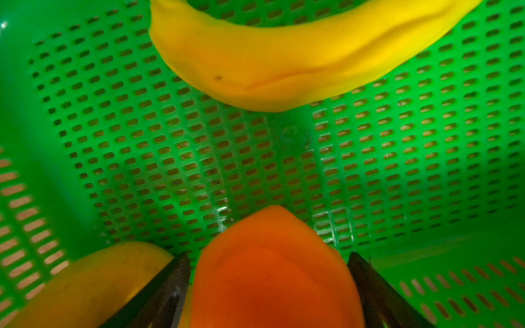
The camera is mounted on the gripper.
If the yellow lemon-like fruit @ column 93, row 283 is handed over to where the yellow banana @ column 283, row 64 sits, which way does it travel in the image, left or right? right
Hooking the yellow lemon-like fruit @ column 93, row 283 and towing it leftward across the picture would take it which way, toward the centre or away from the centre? away from the centre
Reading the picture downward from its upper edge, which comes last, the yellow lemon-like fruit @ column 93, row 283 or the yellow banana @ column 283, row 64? the yellow lemon-like fruit
